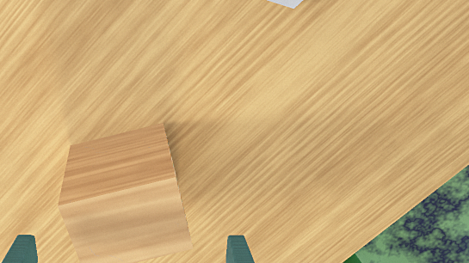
The gripper, to aim squarely at the block seen at (123, 200), must move in the image up.
For the fingertips to be even with the spot at (75, 129), the arm must advance 6.8cm.
Along the camera's viewing axis, the block seen at (123, 200) is 18.7cm out.
From the hand camera's perspective, the spot at (315, 70) is offset from the gripper centerline by 4.7cm up.
The sideways correction needed to align the end effector with the block seen at (123, 200) is 0.4cm left.
Seen from the wrist camera, the spot at (75, 129) sits off the gripper axis vertically, at 2.1cm up.
